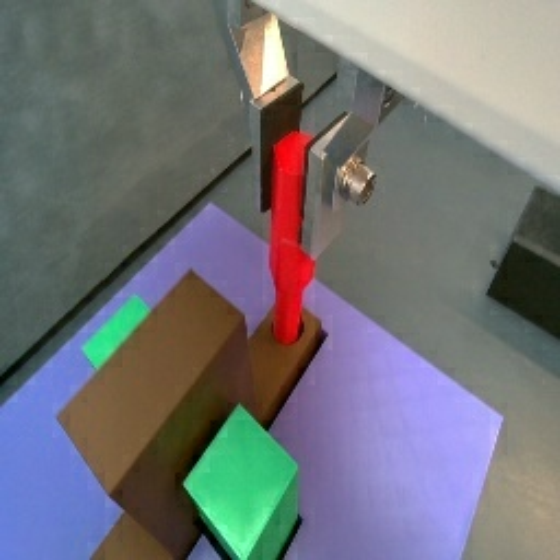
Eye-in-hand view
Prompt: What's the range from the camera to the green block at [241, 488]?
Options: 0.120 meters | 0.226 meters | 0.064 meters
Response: 0.120 meters

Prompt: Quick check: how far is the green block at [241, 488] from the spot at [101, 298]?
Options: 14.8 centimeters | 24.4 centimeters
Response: 24.4 centimeters

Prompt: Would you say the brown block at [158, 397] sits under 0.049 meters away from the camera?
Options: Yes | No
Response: No

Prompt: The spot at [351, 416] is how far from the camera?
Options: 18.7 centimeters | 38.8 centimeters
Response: 18.7 centimeters

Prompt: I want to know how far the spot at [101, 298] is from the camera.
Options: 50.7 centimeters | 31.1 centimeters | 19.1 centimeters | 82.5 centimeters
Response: 31.1 centimeters

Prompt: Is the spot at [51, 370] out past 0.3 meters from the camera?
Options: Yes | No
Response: No

